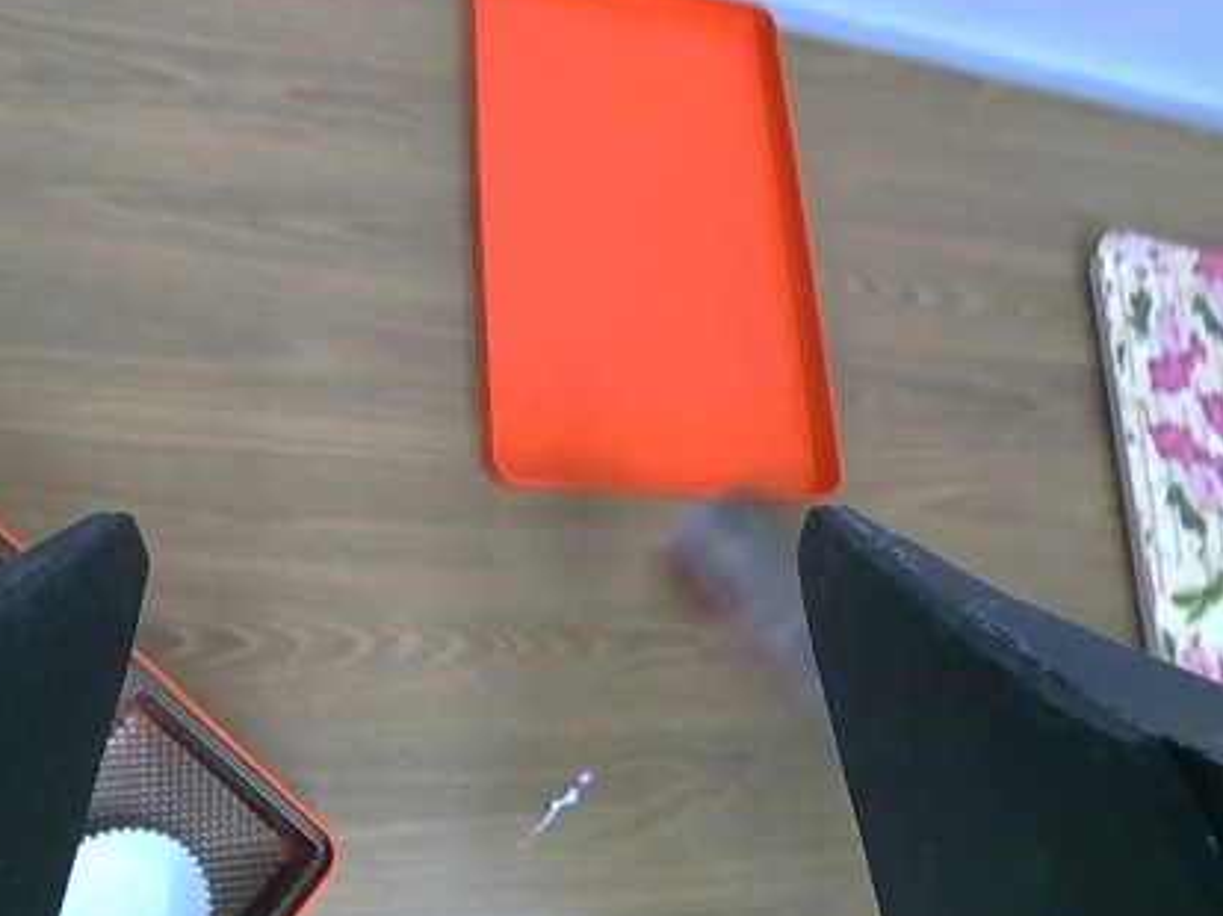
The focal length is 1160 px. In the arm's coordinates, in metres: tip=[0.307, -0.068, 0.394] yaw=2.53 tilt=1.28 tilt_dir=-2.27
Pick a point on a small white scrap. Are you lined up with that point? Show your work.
Small white scrap: pixel (565, 802)
Going straight down, the gripper lands at: (218, 750)
Error right in the image ~ 0.164 m
Error up in the image ~ -0.014 m
Image right, in the arm's axes = (cos(yaw), sin(yaw)) = (cos(2.53), sin(2.53)) = (-0.819, 0.574)
Image up, in the arm's axes = (-sin(yaw), cos(yaw)) = (-0.574, -0.819)
Move = error right * image right + error up * image up = 0.164 * (-0.819, 0.574) + (-0.014) * (-0.574, -0.819) = (-0.126, 0.106) m
Target = tip + move = (0.307, -0.068) + (-0.126, 0.106) = (0.181, 0.038) m
Distance to move = sqrt((-0.126)**2 + 0.106**2) = 0.165 m
Lined up (within 0.02 m)? 0.165 >= 0.02, so no
